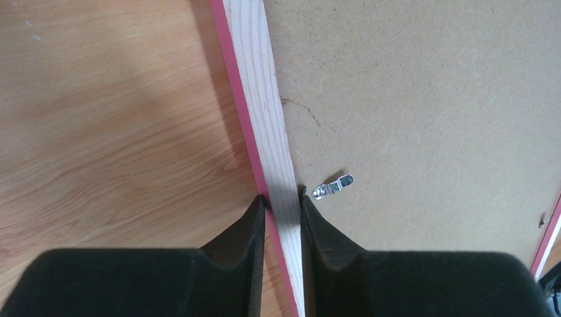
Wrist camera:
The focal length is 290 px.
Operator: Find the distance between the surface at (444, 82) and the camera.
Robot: Approximately 6.4 inches.
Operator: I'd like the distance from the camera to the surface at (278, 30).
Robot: I'd say 4.5 inches.
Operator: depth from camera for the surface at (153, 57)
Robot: It's about 4.1 inches away.
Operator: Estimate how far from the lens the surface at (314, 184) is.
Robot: 6.1 inches.
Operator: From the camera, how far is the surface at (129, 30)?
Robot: Approximately 3.8 inches.
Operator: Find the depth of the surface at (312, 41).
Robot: 4.8 inches from the camera.
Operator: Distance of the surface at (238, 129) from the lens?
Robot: Somewhere near 5.1 inches.
